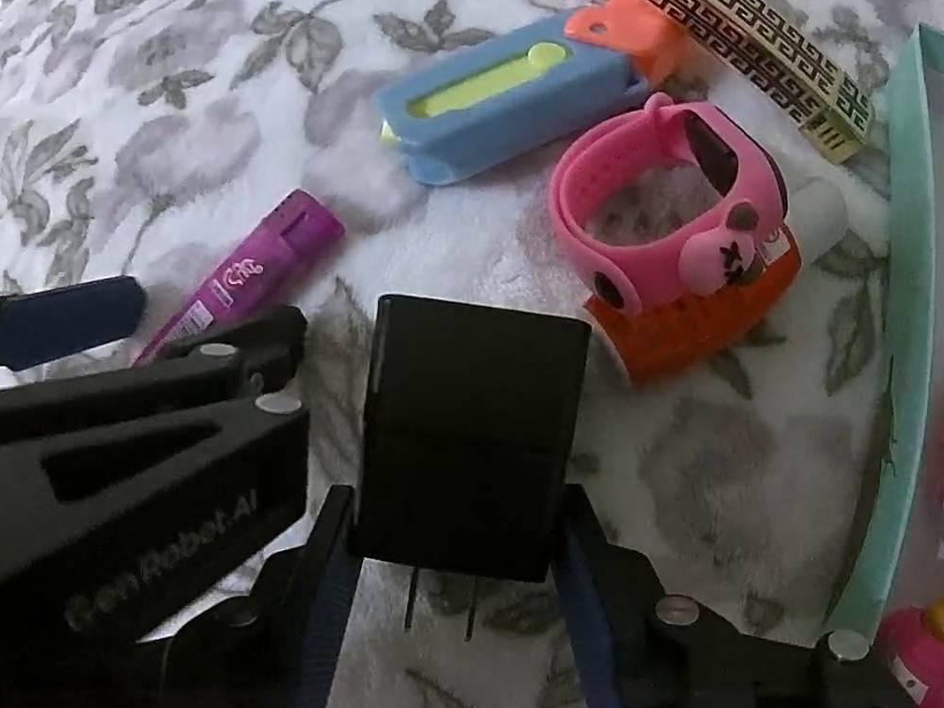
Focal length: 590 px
Q1. Suppose the black plug block at (x=473, y=392) is pushed on its right side, camera view. Does it slide toward the pink toy watch at (x=716, y=250)? Return JSON.
A1. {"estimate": "no"}

Q2. If the screen darkens row by row starting at the bottom, which of the black plug block at (x=473, y=392) or the pink toy watch at (x=716, y=250) goes dark first? Return JSON.
A2. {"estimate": "the black plug block"}

Q3. If you crop this photo from the top edge downward, is the black plug block at (x=473, y=392) the last of the two to be cut away, compared with the pink toy watch at (x=716, y=250)? Return JSON.
A3. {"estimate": "yes"}

